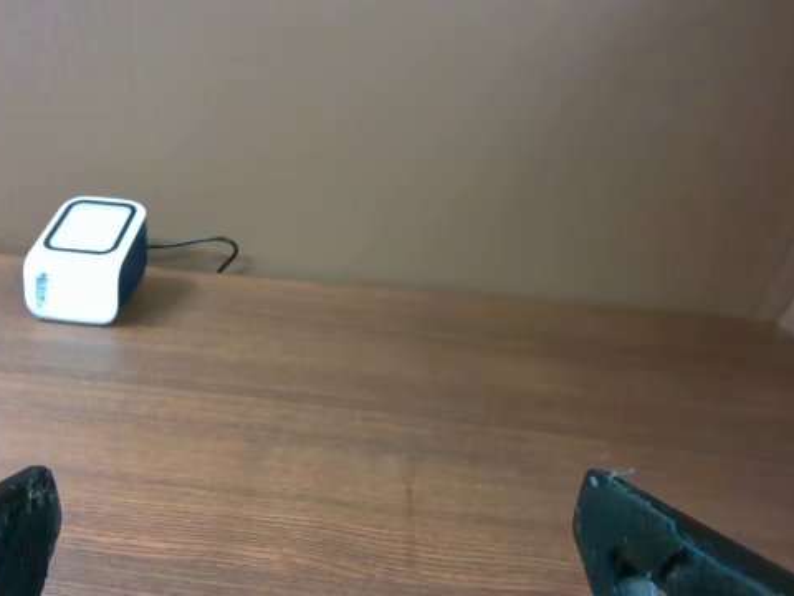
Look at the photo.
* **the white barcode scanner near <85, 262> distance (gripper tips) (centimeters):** 45
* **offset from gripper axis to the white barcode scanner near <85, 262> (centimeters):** left 21, down 10
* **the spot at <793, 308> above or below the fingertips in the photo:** above
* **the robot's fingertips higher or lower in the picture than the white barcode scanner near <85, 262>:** lower
